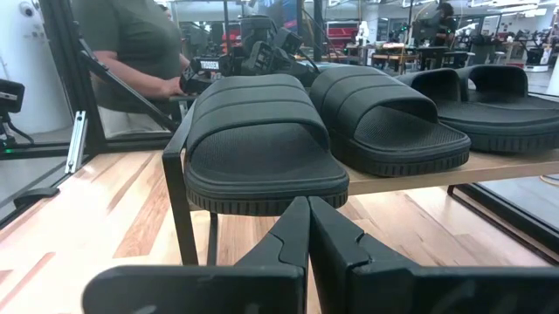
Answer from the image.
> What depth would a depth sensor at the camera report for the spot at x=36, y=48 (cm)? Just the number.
334.7
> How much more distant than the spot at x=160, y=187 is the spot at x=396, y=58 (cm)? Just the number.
403.8
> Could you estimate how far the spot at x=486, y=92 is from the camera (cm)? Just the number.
34.3
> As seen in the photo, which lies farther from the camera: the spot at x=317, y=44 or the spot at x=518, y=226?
spot at x=317, y=44
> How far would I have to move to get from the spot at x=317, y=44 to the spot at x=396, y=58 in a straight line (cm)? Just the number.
354.3
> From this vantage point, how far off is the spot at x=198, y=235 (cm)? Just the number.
38.9
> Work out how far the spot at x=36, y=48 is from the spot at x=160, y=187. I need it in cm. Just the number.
413.5
